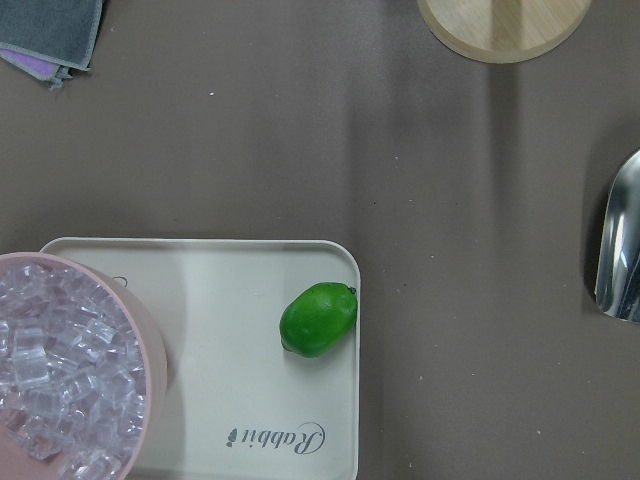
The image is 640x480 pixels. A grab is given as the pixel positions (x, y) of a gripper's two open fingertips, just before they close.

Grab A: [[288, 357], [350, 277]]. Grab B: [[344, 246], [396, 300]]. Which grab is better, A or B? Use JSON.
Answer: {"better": "A", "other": "misses"}

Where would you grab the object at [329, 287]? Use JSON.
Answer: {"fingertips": [[291, 287], [349, 348]]}

